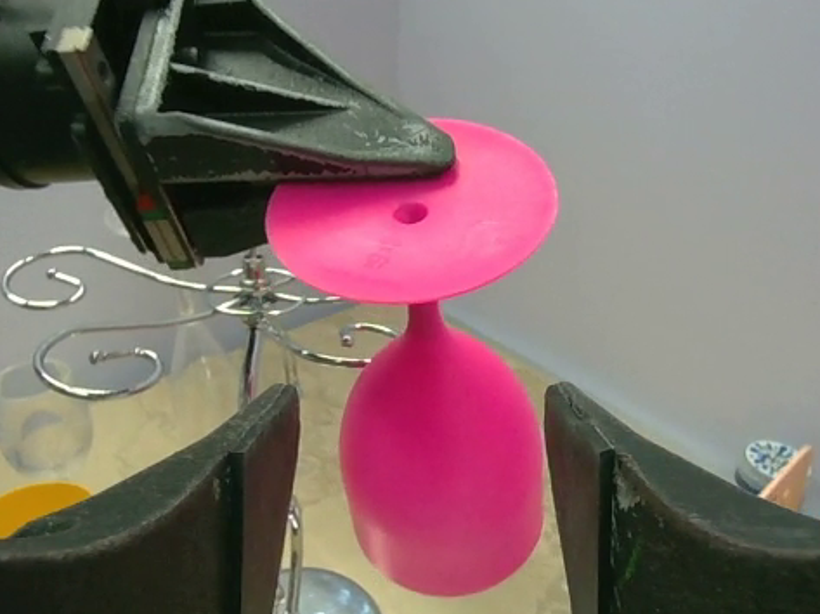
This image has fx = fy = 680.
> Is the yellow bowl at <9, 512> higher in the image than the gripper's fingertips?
No.
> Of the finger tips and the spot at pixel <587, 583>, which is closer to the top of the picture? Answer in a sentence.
The finger tips are closer to the top edge than the spot at pixel <587, 583>.
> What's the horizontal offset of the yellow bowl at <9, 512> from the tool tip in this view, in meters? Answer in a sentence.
To line the gripper up with the yellow bowl at <9, 512>, it needs to move 0.273 m left.
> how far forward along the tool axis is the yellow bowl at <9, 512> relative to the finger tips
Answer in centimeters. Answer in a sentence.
To be level with the yellow bowl at <9, 512>, the gripper must still advance 9.9 cm.
